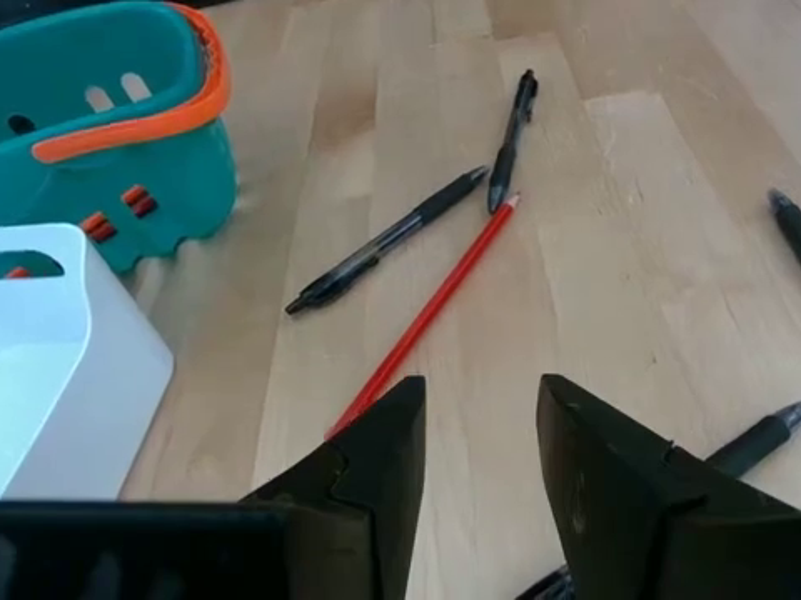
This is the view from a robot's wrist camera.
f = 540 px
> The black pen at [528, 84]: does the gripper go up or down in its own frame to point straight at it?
Up.
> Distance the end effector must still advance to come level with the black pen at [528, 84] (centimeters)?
29.6 centimeters.
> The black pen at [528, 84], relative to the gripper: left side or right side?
Right.
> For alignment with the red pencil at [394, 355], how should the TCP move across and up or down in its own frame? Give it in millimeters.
Left: 30 millimeters / down: 54 millimeters.
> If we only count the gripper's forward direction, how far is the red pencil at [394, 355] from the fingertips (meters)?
0.135 meters.
